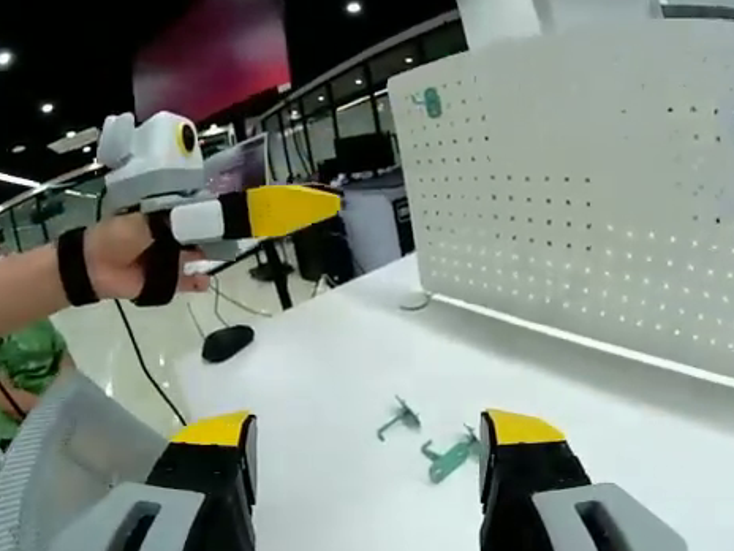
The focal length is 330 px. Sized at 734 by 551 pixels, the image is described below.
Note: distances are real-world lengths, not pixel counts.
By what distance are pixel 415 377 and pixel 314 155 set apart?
17.139ft

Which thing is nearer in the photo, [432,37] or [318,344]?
[318,344]

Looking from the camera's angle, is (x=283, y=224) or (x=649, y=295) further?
(x=649, y=295)

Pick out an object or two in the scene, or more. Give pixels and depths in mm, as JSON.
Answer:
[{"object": "dark computer mouse", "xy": [227, 342], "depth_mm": 501}]

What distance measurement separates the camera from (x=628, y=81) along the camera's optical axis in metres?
0.205

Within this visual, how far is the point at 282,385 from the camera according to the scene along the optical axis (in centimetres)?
41.5

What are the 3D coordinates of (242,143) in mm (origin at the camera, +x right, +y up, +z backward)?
(-326, 343, -784)

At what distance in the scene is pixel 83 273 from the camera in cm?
17.5

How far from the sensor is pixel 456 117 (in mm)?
395

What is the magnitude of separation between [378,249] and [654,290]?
2.379m

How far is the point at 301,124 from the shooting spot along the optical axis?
199.64 inches

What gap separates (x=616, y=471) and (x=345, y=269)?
267.5cm

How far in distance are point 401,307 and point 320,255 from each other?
2201 mm

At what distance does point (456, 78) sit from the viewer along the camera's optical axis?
1.204ft

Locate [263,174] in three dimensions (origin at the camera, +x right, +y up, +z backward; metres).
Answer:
(-0.250, 0.240, -0.753)

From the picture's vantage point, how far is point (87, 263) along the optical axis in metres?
0.177

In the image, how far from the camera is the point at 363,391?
38.1cm

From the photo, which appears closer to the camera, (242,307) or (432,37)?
(242,307)
